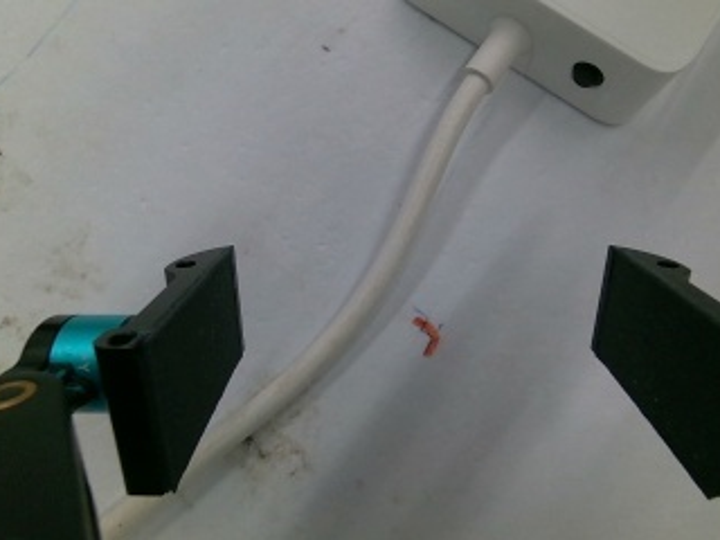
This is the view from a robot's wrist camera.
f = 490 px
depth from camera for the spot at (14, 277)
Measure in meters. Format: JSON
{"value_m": 0.146}
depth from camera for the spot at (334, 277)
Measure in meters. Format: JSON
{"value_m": 0.142}
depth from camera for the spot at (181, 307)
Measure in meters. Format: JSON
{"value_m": 0.081}
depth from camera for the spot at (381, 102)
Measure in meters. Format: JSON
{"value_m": 0.150}
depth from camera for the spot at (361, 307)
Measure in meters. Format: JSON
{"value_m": 0.136}
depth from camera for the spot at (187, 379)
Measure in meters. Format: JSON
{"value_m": 0.082}
